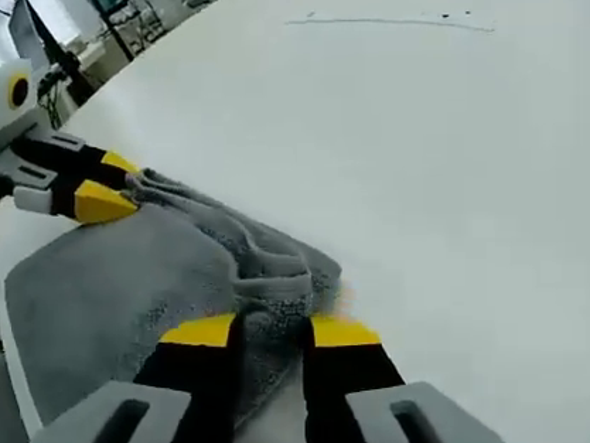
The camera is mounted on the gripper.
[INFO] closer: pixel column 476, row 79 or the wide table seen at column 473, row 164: the wide table seen at column 473, row 164
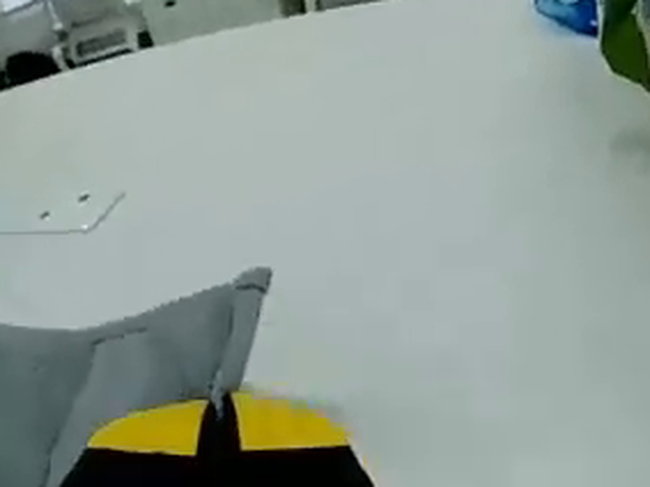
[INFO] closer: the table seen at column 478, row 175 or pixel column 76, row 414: pixel column 76, row 414
